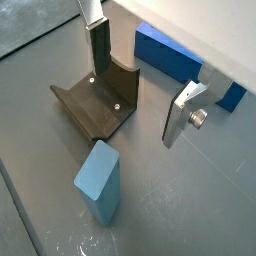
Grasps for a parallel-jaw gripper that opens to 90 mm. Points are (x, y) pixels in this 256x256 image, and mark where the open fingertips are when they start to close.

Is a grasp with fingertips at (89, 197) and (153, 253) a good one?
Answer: No

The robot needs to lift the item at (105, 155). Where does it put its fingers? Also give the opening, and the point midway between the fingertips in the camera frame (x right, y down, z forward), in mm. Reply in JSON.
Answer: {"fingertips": [[75, 162], [131, 204]], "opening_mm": 73, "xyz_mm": [-26, 45, 170]}

